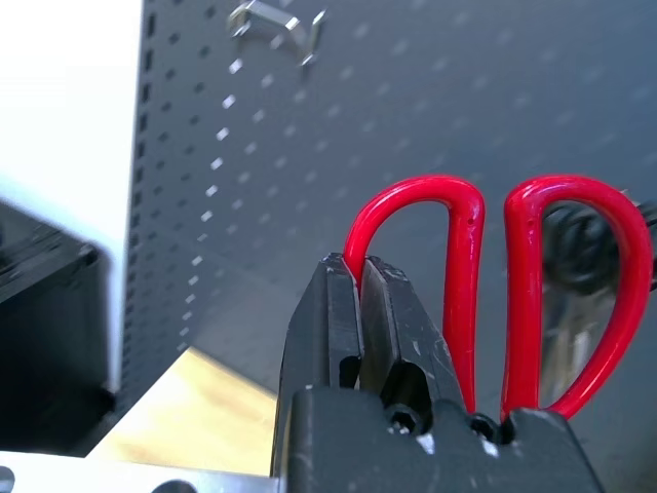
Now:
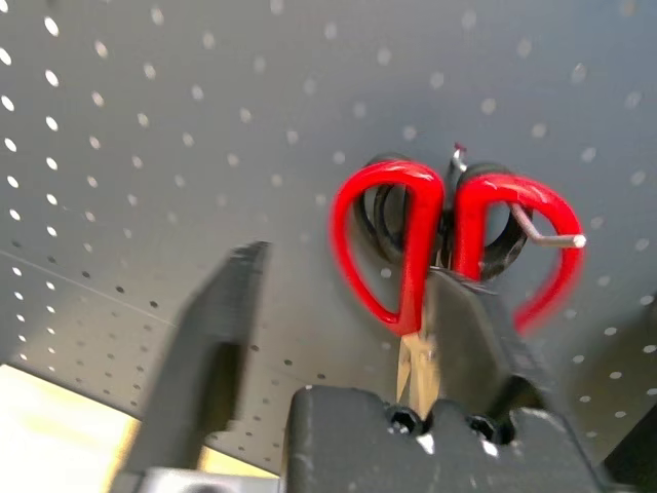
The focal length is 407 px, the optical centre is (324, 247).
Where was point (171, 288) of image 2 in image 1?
hidden
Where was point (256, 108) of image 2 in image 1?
[459, 136]
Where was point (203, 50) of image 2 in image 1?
[426, 92]
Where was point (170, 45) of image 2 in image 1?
[400, 88]
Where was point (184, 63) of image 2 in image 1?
[408, 101]
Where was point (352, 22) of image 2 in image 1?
[555, 71]
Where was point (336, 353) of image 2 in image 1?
[487, 344]
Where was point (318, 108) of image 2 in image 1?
[513, 136]
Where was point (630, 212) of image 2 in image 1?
out of view
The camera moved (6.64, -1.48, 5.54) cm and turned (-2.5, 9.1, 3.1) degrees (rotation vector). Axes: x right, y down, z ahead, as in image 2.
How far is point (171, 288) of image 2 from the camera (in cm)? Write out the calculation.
Same point in image 1: hidden, so can't triangulate
Estimated depth ≈ 24.8 cm
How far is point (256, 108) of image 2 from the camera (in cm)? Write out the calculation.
Same point in image 1: (459, 136)
Lens distortion: small
Corrected for the turn = (459, 136) rotated by (2.5, -9.1, -3.1) degrees = (385, 116)
Shift in x = 385 - 256 = 129 px
Pixels from centre = 385 - 324 = 61 px
Depth = (focal length · move right - pixels from centre · move ahead) / shift = (407 · 6.64 - 61 · 5.54) / 129 = (2702.48 - 337.94) / 129 = 2364.54 / 129 = 18.3 cm
